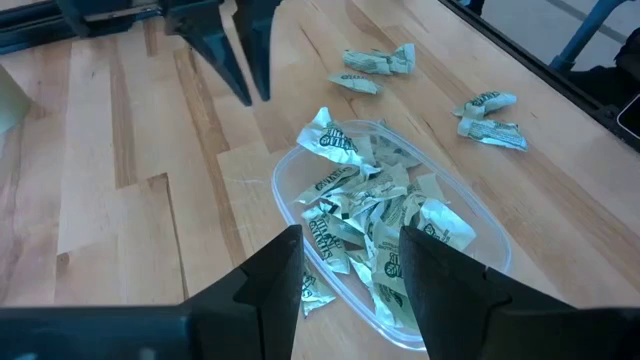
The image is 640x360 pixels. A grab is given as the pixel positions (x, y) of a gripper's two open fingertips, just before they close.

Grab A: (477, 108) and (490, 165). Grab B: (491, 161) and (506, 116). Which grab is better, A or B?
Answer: B

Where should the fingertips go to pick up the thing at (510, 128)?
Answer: [[489, 157], [494, 117]]

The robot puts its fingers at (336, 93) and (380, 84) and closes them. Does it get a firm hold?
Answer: No

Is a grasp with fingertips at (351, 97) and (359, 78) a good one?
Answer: Yes

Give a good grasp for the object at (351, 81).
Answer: [[340, 101], [367, 75]]

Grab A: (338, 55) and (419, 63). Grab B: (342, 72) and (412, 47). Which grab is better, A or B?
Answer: A

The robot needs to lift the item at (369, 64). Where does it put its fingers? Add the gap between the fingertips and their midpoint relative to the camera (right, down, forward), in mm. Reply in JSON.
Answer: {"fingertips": [[337, 54], [421, 67]], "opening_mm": 89, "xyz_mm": [58, -128, 338]}

